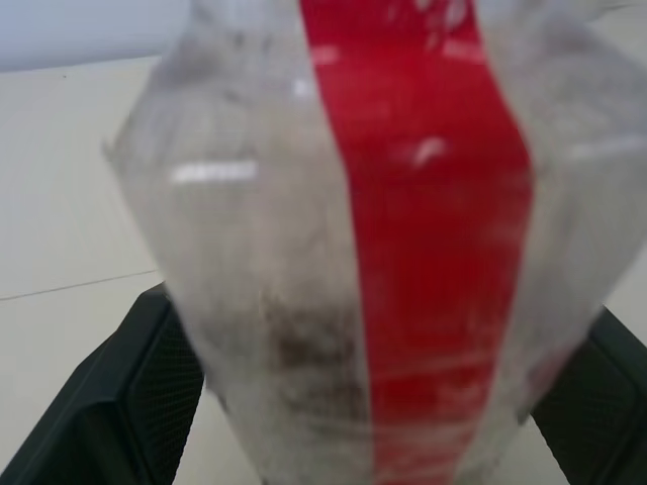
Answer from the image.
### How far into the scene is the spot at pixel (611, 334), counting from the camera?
approximately 7.0 cm

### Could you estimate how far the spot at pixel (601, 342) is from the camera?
approximately 6.9 cm

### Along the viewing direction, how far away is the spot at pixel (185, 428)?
approximately 7.3 cm

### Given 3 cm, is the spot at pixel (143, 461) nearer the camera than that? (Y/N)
N

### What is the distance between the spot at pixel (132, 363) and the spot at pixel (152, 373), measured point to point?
approximately 0.4 cm

